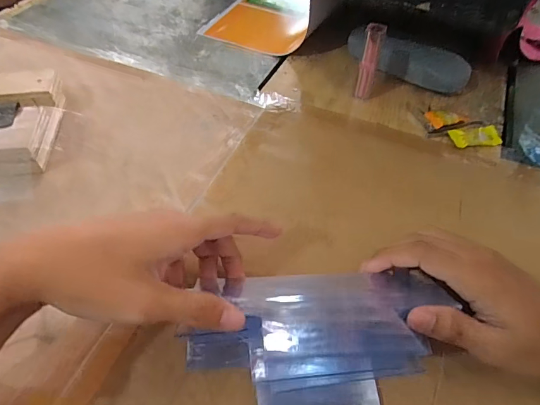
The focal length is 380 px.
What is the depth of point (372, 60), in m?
0.416
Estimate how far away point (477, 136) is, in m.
0.406
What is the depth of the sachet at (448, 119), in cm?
42.8
